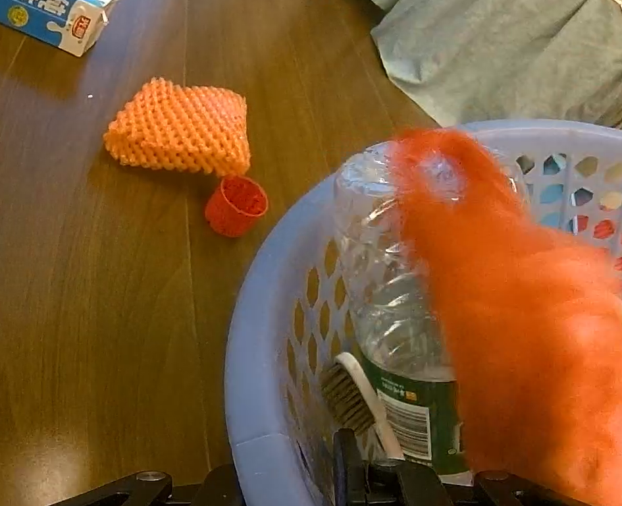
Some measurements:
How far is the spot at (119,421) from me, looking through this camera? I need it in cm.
Roughly 19.9 cm.

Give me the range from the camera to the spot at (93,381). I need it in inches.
About 8.0 in from the camera.

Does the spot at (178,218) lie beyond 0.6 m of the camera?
nope

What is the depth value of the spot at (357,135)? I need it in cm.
That's 52.2 cm.

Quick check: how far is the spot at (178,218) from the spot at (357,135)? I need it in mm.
About 283 mm, straight-line.

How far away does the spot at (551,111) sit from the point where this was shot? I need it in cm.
About 71.7 cm.

